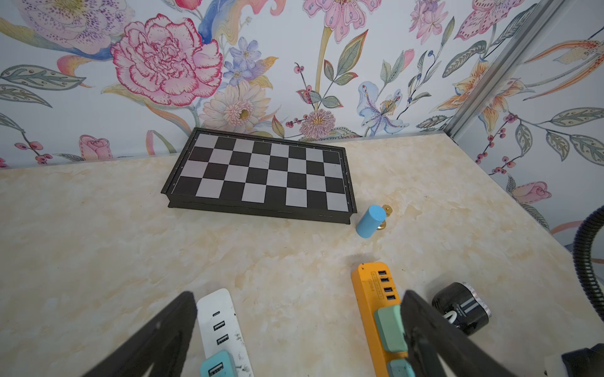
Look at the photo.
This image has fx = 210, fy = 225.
> Is the white power strip located at (219, 319) in excess of 20 inches from the lens? Yes or no?
no
> Not the pixel distance, the real one: how far is pixel (288, 248) from the white power strip located at (219, 319)?
approximately 5 inches
> What's the range from the camera to pixel (261, 120)?
approximately 18 inches
> At what distance from the camera does pixel (288, 248) appear?
approximately 13 inches
> If you measured straight from pixel (247, 169) to pixel (221, 311) with a ruler, what would you get?
approximately 8 inches
> Tell me how far it is between pixel (305, 192) and pixel (261, 120).
approximately 8 inches
